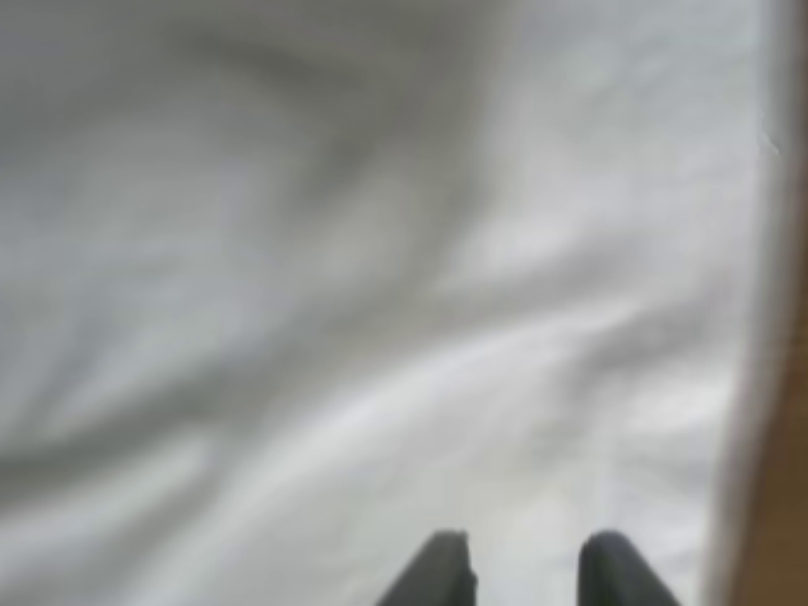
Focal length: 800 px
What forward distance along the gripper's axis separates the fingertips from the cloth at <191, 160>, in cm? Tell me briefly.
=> Around 7.4 centimeters forward.
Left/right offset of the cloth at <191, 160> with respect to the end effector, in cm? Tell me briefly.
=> Should be 6.4 centimeters left.
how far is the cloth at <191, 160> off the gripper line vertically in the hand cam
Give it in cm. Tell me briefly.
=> Target offset 2.9 centimeters up.
